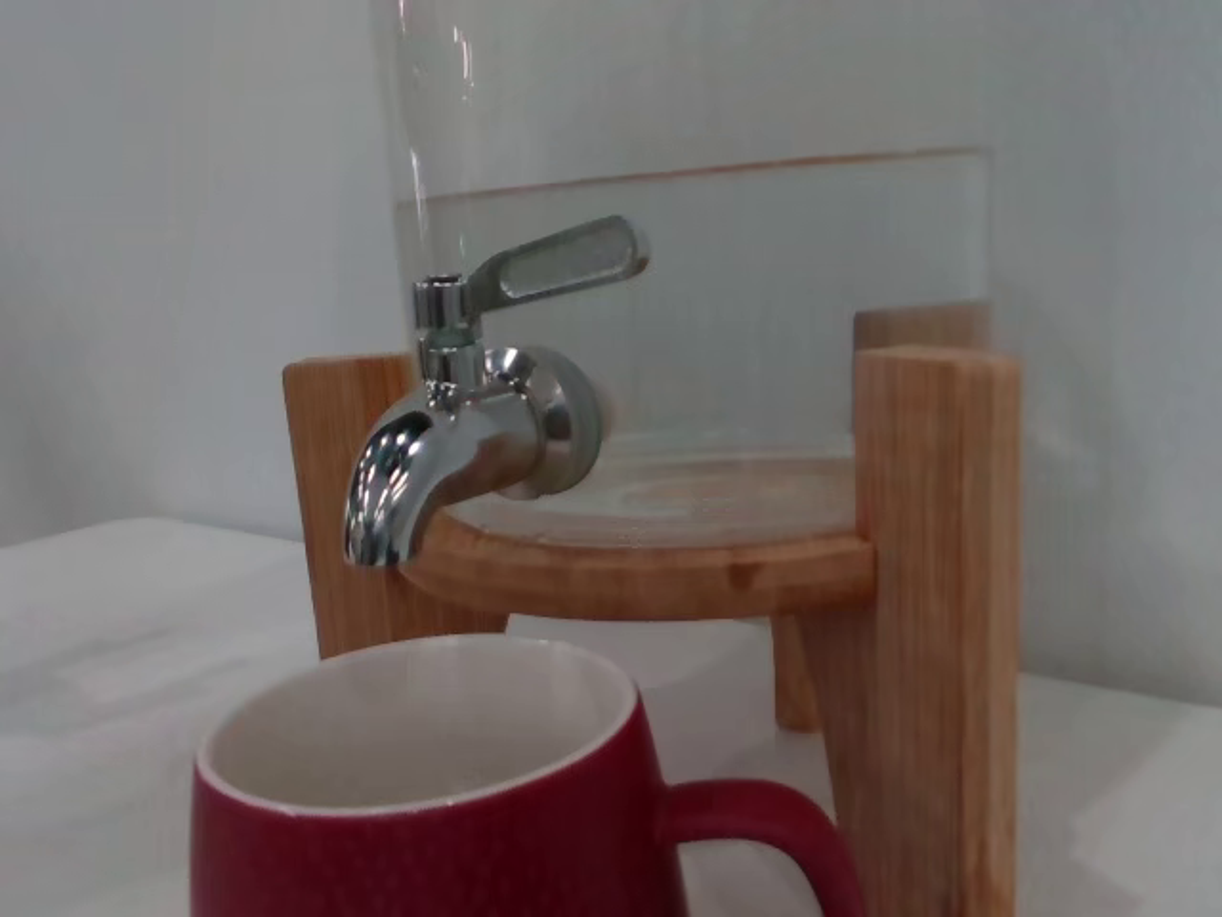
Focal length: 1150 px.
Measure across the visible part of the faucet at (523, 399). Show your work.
Actual size ≈ 4.1 cm
Edge pixels: (418, 373), (601, 419)
Size in pixels = √((601 - 418)² + (419 - 373)²) = 189 px
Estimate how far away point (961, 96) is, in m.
0.393
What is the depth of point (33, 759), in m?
0.409
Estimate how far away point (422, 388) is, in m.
0.231
